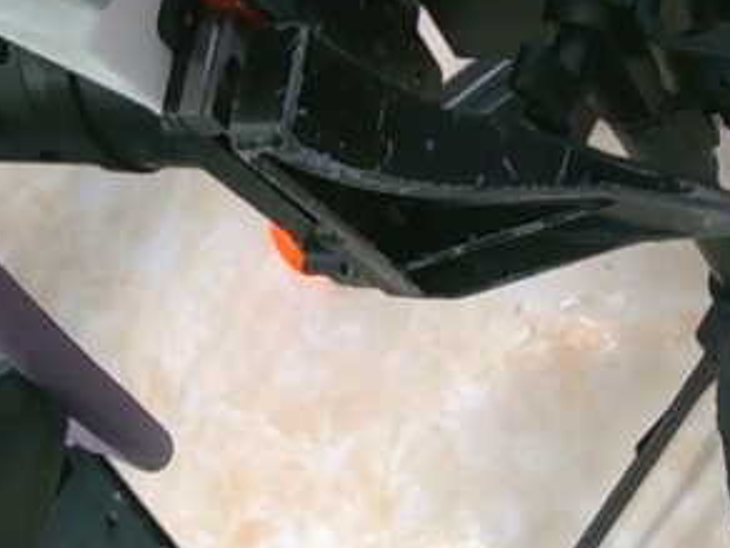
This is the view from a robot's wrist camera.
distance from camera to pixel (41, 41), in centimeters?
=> 17.0
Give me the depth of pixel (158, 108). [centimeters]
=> 18.5
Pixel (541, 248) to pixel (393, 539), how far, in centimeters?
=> 22.1
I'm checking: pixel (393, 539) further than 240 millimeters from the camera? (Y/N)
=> Y
